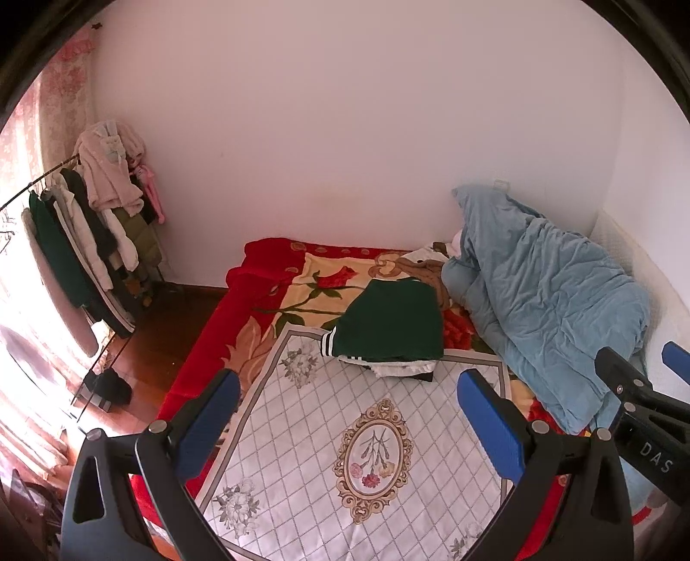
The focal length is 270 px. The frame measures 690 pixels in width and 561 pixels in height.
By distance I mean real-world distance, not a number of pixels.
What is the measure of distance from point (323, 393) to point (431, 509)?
0.544 metres

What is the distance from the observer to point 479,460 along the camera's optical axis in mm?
686

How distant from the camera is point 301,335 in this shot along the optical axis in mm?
1082

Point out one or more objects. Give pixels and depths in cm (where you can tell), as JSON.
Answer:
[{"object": "folded dark green garment", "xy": [394, 321], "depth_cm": 89.6}, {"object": "brown garment", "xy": [424, 272], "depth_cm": 136.4}, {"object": "red floral blanket", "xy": [207, 354], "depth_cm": 95.8}, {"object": "clothes rack", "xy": [86, 241]}, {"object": "white patterned cloth", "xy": [345, 435], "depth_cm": 77.4}]

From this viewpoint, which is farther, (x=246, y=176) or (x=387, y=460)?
(x=246, y=176)

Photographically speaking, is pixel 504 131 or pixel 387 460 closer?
pixel 387 460

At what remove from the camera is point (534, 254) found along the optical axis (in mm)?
943

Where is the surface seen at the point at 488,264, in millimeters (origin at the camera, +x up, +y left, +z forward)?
(126, -625, 1063)

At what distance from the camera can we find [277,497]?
0.598 m

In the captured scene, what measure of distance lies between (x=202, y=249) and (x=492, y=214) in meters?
1.784

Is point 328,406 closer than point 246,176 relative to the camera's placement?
Yes

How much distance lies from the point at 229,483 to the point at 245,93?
1.629 metres

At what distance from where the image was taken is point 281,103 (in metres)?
1.035

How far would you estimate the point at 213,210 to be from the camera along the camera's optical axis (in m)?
1.464

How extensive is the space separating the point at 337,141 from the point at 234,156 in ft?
1.878

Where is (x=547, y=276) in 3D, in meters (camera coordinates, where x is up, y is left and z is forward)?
(0.071, -0.839, 0.891)

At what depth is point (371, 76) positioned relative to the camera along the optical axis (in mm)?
916

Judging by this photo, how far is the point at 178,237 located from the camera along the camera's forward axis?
5.284ft
